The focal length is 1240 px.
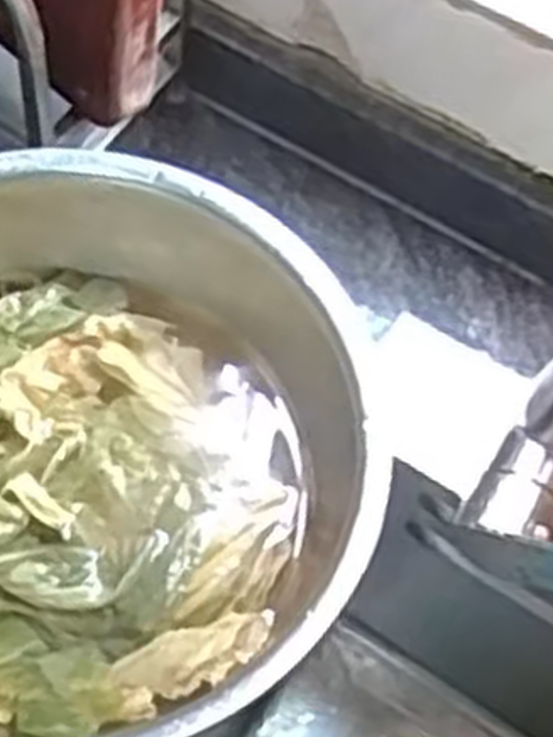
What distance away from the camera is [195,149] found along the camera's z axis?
0.71 meters

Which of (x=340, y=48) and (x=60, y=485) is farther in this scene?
(x=340, y=48)

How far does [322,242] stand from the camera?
2.248ft

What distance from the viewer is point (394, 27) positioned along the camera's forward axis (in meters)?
0.64

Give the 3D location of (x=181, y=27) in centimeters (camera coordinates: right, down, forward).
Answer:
(-5.2, -18.4, 67.8)

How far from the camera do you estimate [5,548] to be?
1.767 ft

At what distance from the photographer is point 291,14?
667mm

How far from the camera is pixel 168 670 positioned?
521 millimetres

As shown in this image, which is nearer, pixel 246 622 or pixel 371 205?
pixel 246 622

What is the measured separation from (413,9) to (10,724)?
1.274 ft

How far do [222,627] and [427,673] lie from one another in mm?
294

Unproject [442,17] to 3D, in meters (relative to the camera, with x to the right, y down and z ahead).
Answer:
(0.079, -0.169, 0.617)

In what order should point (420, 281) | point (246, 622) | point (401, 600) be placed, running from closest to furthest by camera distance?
point (246, 622) → point (420, 281) → point (401, 600)

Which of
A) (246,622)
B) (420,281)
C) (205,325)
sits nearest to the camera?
(246,622)

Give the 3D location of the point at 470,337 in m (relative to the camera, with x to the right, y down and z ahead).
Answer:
(0.101, -0.016, 0.664)

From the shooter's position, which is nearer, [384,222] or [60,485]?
[60,485]

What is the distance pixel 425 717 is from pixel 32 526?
352mm

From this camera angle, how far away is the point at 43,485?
1.825 feet

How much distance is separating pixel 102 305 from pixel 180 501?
114mm

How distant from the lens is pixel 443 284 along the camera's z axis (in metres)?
0.68

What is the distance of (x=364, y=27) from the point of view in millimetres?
647

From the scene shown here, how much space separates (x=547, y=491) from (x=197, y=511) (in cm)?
15.8

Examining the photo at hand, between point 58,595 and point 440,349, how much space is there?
242mm
